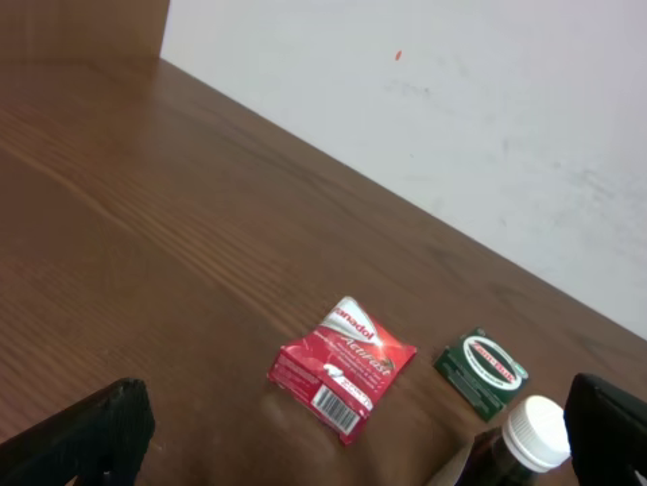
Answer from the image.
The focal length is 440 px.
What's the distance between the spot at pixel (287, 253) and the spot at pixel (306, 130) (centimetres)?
around 29.1 cm
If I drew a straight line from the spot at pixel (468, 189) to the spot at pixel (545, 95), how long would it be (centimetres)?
around 14.8 cm
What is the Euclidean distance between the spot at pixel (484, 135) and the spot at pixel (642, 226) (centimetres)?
around 22.4 cm
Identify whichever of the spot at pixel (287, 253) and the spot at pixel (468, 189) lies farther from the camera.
the spot at pixel (468, 189)
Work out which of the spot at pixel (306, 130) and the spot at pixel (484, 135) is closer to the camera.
the spot at pixel (484, 135)
